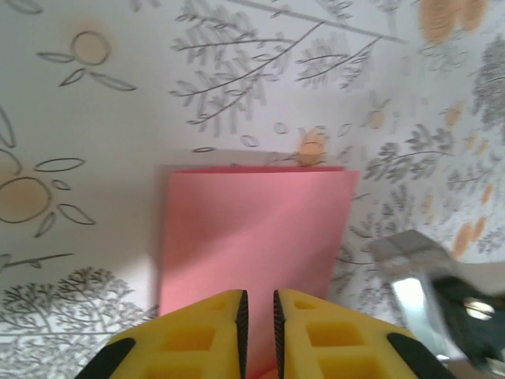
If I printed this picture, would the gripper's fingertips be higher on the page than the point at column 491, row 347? Yes.
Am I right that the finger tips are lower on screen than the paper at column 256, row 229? Yes.
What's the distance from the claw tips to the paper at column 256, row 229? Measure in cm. Looks like 3.8 centimeters.
